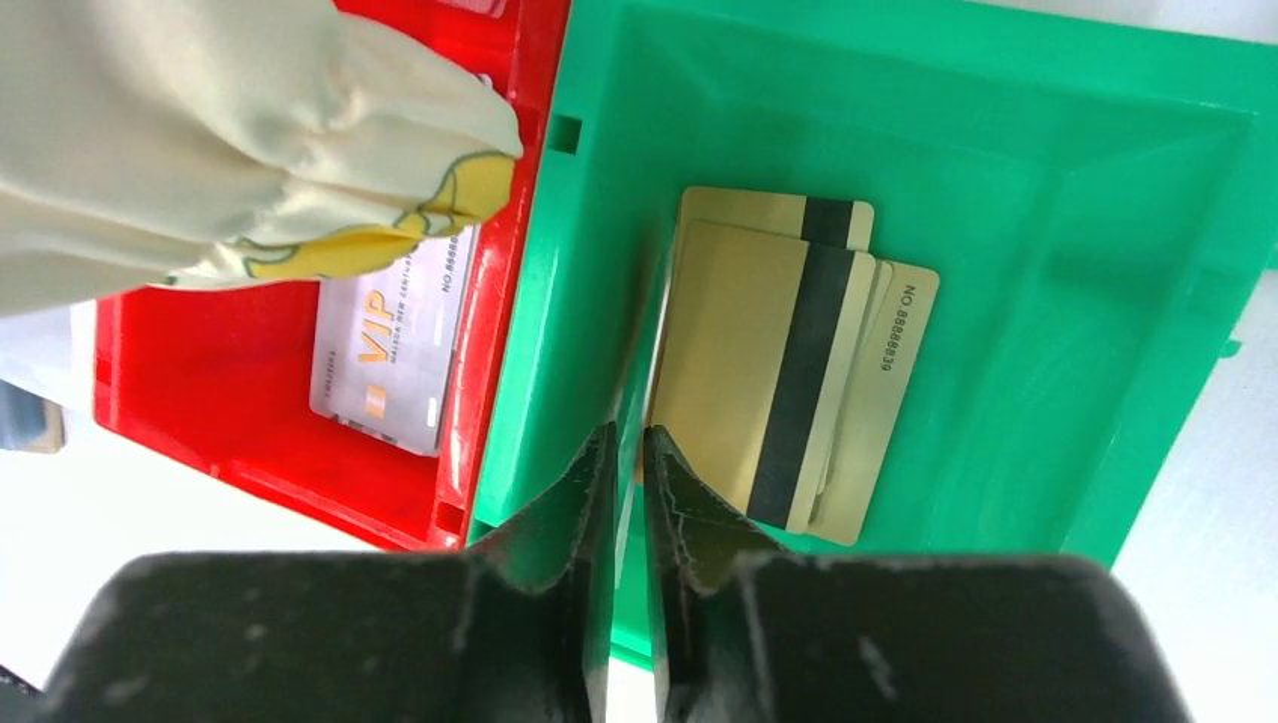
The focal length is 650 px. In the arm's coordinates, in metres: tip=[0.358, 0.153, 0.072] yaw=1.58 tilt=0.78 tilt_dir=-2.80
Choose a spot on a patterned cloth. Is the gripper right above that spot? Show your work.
Patterned cloth: at (226, 136)
Going straight down, the gripper lands at: (682, 392)
Offset right in the image ≈ -0.007 m
Offset up in the image ≈ 0.051 m
Image right, in the arm's axes = (cos(yaw), sin(yaw)) = (cos(1.58), sin(1.58)) = (-0.009, 1.000)
Image up, in the arm's axes = (-sin(yaw), cos(yaw)) = (-1.000, -0.009)
Move = offset right · image right + offset up · image up = -0.007 · (-0.009, 1.000) + 0.051 · (-1.000, -0.009) = (-0.051, -0.007) m
Goal = tip + move = (0.358, 0.153) + (-0.051, -0.007) = (0.307, 0.146) m
Length of the move = √((-0.051)² + (-0.007)²) = 0.051 m
Lined up (within 0.02 m)? 0.051 ≥ 0.02, so no
